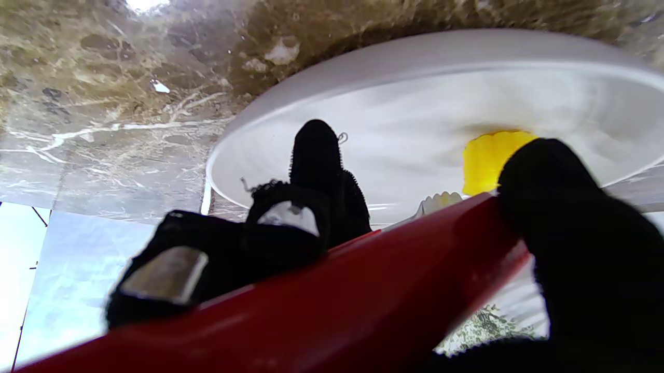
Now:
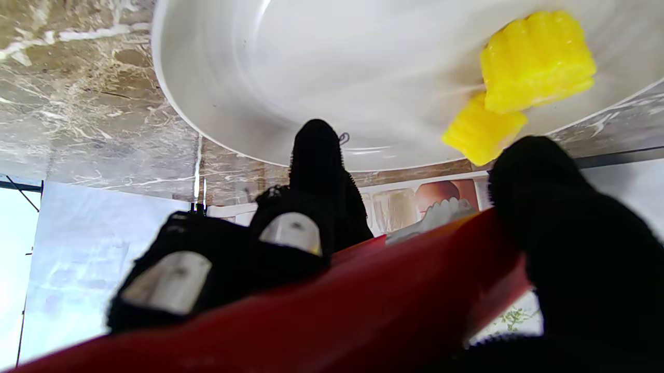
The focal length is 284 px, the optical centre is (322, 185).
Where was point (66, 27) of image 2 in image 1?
[131, 122]
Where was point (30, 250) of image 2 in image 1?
[34, 265]
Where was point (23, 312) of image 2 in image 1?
[21, 327]
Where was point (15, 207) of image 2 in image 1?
[25, 221]
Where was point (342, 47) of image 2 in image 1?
[351, 140]
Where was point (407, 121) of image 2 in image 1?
[407, 186]
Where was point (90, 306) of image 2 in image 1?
[89, 326]
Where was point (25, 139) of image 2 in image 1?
[68, 185]
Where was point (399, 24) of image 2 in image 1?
[399, 128]
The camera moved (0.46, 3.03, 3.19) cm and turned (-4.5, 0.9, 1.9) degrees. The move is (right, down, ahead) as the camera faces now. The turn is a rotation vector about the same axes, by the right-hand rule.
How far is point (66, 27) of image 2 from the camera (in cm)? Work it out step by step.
In image 1: (131, 122)
Lens distortion: small
Corrected for the turn = (131, 122) rotated by (4.5, -0.9, -1.9) degrees = (118, 104)
Disparity in y = 104 - 27 = 77 px
Pixels from centre = 104 - 185 = -81 px
Depth = (focal length * move down - pixels from centre * move ahead) / disparity = (284 * 3.03 - (-81) * 3.19) / 77 = (860.52 - (-258.39)) / 77 = 1118.91 / 77 = 14.5 cm
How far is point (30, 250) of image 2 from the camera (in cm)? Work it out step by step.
In image 1: (34, 265)
Lens distortion: small
Corrected for the turn = (34, 265) rotated by (4.5, -0.9, -1.9) degrees = (33, 252)
Disparity in x = 33 - 30 = 3 px, too small to triangulate
Depth by eye ≈ 271.5 cm
